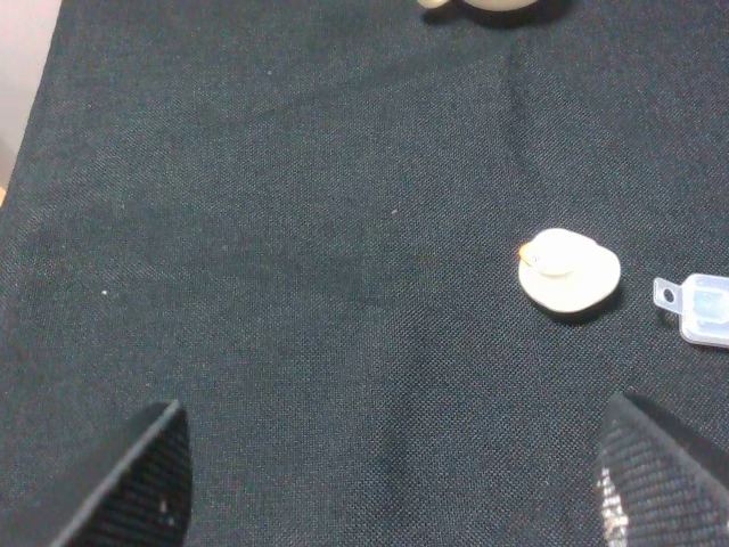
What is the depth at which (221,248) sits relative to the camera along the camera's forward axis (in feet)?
1.302

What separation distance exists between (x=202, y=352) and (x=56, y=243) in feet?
0.397

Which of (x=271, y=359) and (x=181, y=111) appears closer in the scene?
(x=271, y=359)

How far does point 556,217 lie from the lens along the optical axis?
38.1 cm

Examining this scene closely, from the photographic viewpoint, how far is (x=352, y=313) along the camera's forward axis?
1.204 ft

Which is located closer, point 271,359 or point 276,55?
point 271,359

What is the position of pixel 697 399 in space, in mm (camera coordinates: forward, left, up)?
(332, -159, -62)

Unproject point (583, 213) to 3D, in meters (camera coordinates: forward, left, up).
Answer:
(0.381, -0.121, 0.031)

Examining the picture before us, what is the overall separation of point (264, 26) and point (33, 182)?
18.3 centimetres

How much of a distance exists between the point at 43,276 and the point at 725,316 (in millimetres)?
363

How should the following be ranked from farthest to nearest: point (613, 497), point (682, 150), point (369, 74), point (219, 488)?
point (369, 74), point (682, 150), point (219, 488), point (613, 497)

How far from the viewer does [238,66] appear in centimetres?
46.2

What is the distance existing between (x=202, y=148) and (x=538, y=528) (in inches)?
11.31

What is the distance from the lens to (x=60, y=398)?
0.361m

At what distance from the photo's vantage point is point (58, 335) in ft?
1.240

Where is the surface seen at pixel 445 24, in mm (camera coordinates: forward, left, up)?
(458, -54, 161)

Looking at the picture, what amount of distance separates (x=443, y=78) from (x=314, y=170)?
102mm

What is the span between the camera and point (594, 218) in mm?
378

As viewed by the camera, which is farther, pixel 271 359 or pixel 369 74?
pixel 369 74

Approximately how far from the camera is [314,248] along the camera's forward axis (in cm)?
38.8

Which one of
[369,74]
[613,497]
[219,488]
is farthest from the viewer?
[369,74]

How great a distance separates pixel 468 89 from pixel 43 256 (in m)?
0.273

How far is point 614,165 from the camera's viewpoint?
391 millimetres
